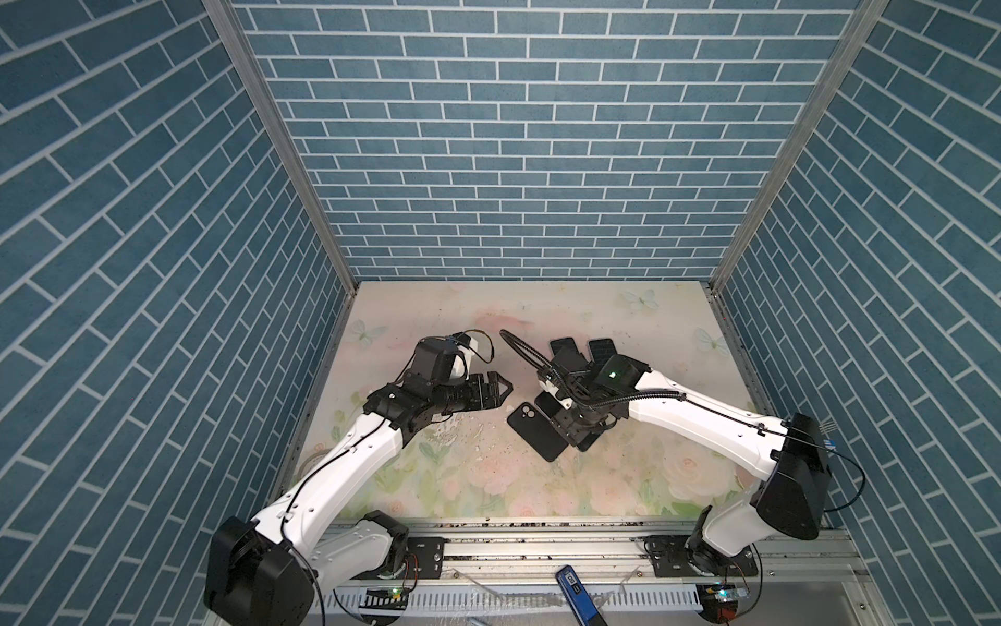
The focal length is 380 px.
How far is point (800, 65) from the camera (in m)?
0.801
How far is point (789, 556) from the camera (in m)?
0.769
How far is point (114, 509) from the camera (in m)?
0.532
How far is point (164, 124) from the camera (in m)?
0.608
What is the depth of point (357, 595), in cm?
71.6
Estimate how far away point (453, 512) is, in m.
0.812
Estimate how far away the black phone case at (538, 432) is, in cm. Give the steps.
Edges: (515, 409), (560, 454)
Real span ≈ 15.1 cm
Span in pixels = √((560 - 515)² + (454 - 409)²) = 64 px
Distance = focal length · real span / span in pixels = 380 · 15.1 / 64 = 89.7 cm
